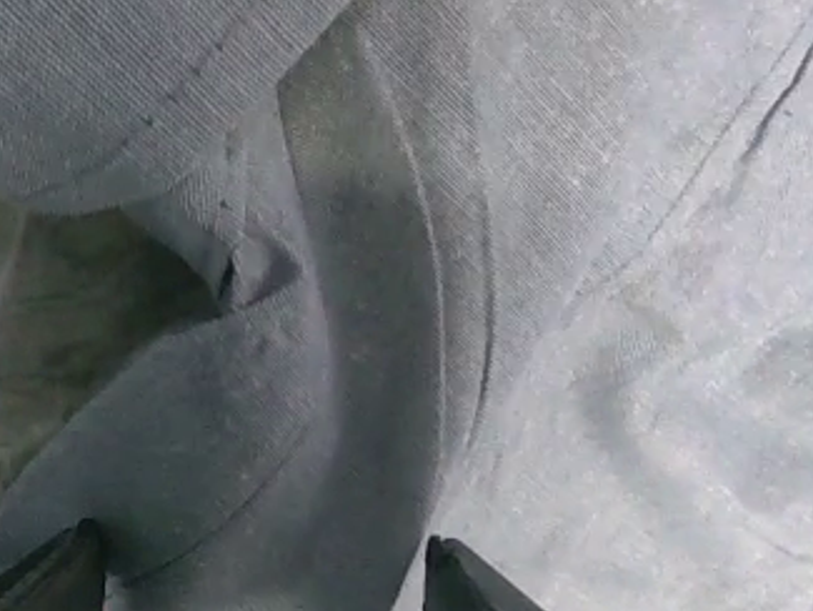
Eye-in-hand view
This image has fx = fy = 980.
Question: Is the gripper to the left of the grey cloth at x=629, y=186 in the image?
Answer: Yes.

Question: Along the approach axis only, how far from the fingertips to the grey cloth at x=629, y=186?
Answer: It's 5.7 centimeters.

